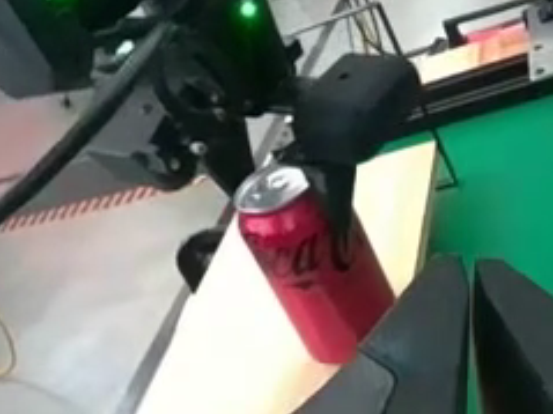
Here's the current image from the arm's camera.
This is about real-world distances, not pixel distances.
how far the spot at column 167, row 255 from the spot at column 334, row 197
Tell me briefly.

I get 2.35 metres.

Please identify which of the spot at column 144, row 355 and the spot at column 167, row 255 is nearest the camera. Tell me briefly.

The spot at column 144, row 355, it seems.

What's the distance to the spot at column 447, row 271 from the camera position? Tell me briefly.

0.10 metres or so.

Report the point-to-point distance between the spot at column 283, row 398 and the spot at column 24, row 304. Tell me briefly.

roughly 2.63 metres

